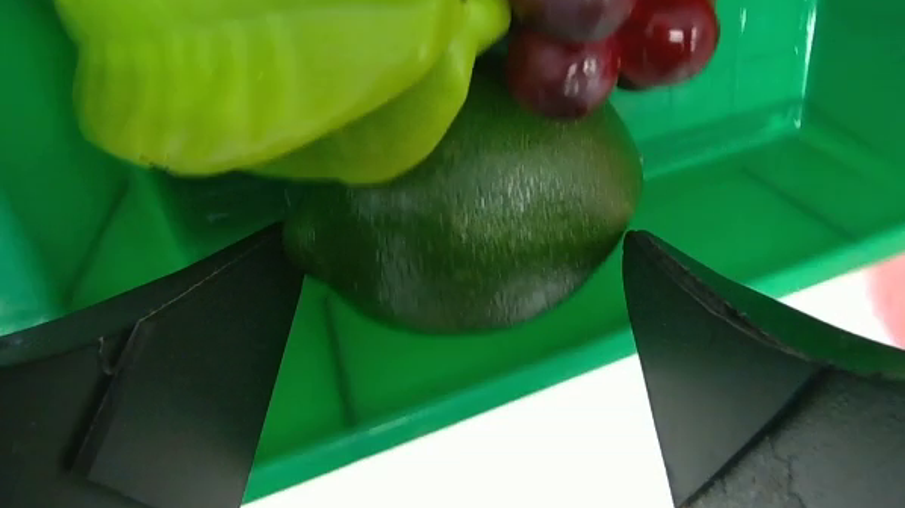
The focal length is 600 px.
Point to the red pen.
not in the image
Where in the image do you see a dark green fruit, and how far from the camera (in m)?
(469,224), 0.11 metres
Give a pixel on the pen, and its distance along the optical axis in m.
no pen in this image
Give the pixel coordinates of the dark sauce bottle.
not in view
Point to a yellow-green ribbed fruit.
(273,14)
